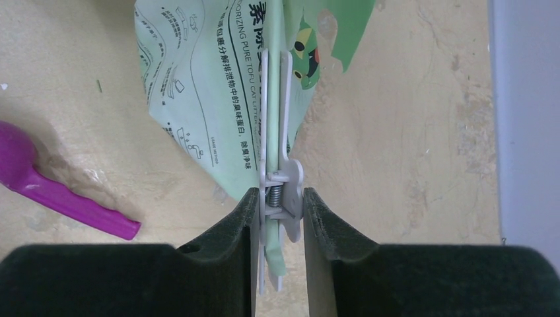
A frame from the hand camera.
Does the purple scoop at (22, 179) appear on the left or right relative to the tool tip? left
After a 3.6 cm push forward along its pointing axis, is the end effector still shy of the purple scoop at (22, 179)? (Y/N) Y
